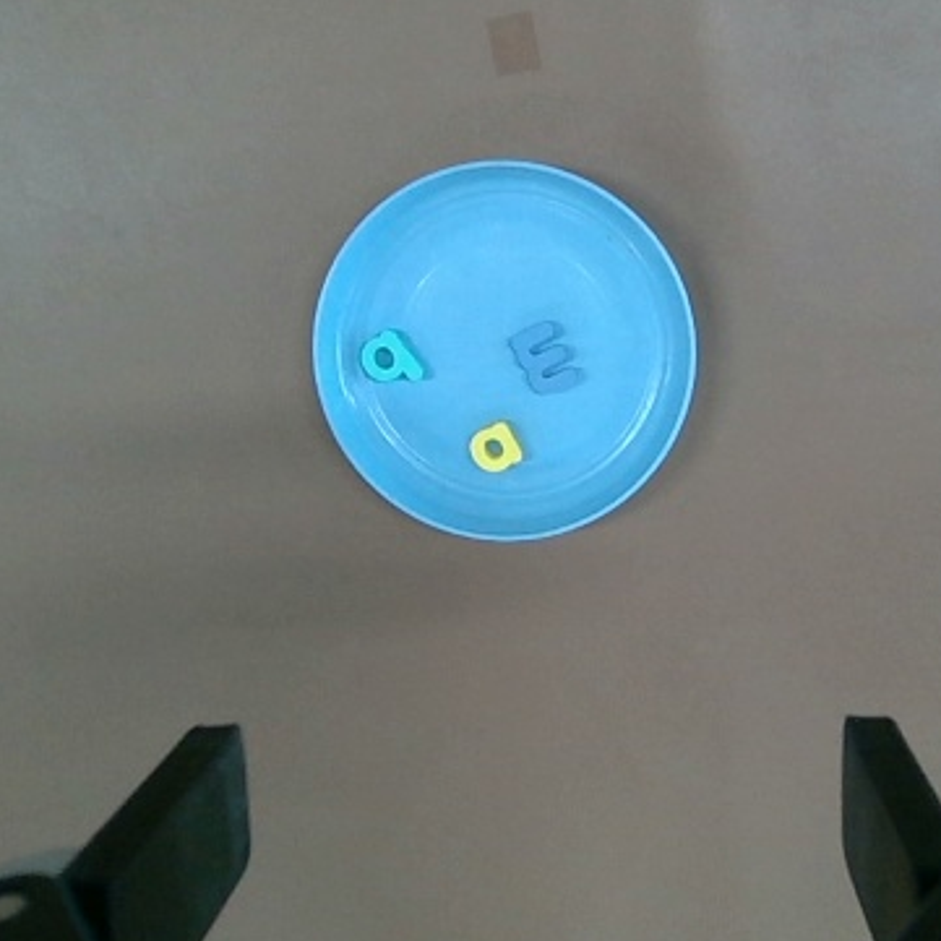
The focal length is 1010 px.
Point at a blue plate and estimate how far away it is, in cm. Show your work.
Location: (504, 319)
Opposite edges: (314, 351), (694, 351)
Apparent size = 694 - 314 = 380 px
Real size: about 19.7 cm
Depth = focal length * real size / apparent size = 1010 * 19.7 / 380 = 52.4 cm
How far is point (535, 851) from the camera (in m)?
0.58
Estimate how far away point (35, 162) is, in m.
0.53
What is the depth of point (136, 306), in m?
0.54
